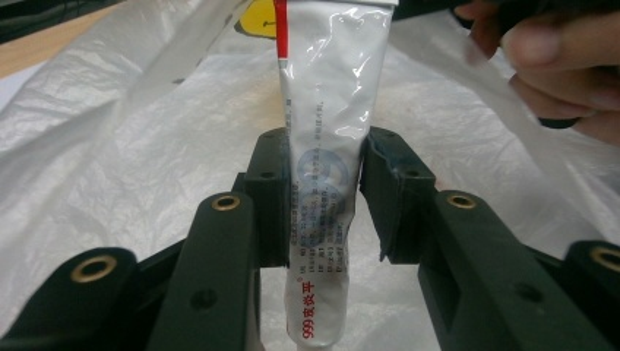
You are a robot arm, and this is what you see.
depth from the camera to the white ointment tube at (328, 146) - 91 millimetres.
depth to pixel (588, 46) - 111 millimetres.
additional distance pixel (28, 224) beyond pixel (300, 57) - 126 millimetres.
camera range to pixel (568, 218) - 244 millimetres.
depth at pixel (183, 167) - 243 millimetres.
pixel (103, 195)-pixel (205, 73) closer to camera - Pixel (103, 195).
